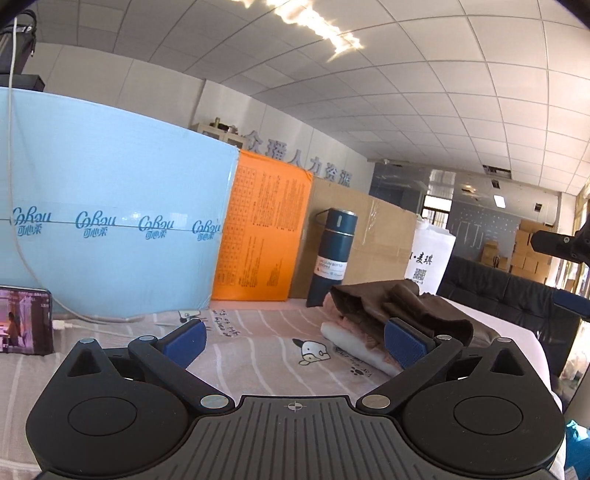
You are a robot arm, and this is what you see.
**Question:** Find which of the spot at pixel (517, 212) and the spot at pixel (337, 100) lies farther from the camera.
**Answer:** The spot at pixel (517, 212), by depth.

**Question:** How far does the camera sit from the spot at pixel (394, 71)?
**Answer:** The depth is 7.5 ft.

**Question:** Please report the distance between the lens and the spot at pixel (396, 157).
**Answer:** It's about 17.3 ft away.

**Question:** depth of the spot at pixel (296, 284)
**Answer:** Estimated at 2.0 ft.

